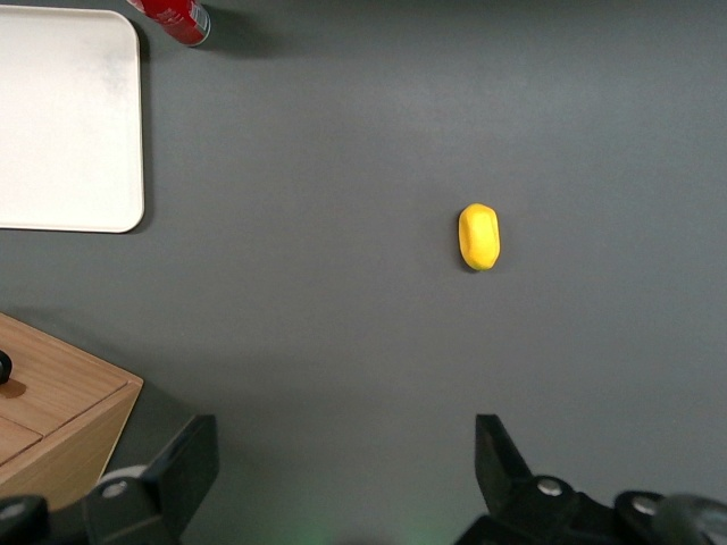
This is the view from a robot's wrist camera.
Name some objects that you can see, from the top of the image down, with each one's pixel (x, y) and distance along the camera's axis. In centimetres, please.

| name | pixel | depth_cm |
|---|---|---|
| white tray | [70, 157] | 54.5 |
| yellow object | [478, 231] | 52.1 |
| wooden box | [65, 409] | 48.1 |

